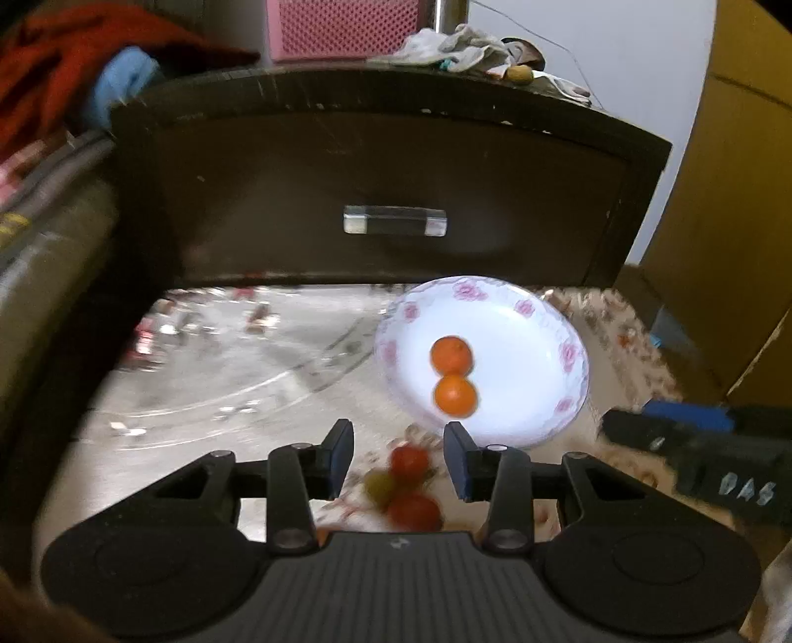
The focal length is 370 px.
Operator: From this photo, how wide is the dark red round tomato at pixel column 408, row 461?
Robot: Maybe 3 cm.
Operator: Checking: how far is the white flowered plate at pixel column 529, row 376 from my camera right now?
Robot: Roughly 31 cm.
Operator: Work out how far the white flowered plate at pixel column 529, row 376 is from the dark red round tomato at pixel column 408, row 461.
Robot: roughly 14 cm
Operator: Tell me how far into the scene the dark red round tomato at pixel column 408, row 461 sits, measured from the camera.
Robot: Approximately 24 cm.
